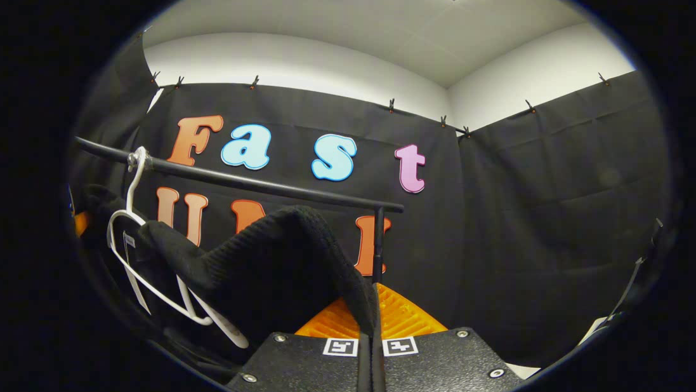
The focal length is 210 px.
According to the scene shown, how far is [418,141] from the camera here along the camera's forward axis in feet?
3.439

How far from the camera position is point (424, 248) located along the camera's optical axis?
91.9cm

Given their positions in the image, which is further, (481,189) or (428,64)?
(428,64)

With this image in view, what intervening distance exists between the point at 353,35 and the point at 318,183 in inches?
69.31

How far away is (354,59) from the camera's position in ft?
5.296

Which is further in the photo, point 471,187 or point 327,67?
point 327,67

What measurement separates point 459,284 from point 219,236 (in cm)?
125.2

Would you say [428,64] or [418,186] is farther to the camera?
[428,64]

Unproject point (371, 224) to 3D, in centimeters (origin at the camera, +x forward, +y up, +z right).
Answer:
(89.5, -14.6, 10.4)

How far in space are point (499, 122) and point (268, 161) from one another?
54.10 inches

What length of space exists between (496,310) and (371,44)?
2610 millimetres

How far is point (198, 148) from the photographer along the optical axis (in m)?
0.764

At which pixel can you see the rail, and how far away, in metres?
(243, 180), 0.226 metres

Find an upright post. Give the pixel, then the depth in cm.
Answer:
(377,240), 35.1 cm

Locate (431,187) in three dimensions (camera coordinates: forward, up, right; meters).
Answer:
(1.001, 0.047, 0.435)

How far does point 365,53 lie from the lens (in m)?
1.627

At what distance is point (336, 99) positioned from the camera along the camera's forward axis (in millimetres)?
987

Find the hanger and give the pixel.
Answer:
(159, 294)

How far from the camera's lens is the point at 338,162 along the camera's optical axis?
920mm

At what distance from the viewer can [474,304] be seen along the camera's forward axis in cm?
83.5
